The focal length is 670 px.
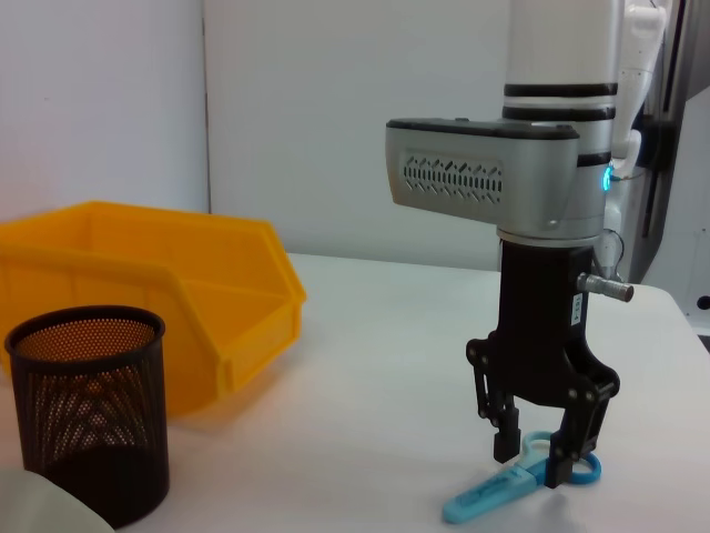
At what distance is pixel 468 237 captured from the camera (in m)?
0.87

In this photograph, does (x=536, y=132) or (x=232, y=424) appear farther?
(x=232, y=424)

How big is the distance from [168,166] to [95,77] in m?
0.17

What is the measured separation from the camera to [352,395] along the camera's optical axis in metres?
0.53

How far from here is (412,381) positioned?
56.2 cm

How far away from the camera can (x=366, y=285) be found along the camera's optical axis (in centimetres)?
78.8

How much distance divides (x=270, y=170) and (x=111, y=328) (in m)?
0.51

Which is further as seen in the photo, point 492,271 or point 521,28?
point 492,271

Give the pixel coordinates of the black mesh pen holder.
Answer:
(89,406)

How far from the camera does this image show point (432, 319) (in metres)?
0.69

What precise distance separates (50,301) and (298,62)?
1.587ft

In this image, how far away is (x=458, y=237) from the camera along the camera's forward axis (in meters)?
0.88

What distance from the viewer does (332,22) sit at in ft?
2.71

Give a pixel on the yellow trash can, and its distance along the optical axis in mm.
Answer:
[168,295], 446 mm

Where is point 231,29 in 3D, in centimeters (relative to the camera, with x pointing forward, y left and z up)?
(85.5, 14.6, 30.1)

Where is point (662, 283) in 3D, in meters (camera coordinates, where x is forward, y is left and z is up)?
(1.973, -0.911, -0.042)

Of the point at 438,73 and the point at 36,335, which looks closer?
the point at 36,335

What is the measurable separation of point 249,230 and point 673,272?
172.9cm

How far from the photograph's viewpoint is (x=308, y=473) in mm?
434
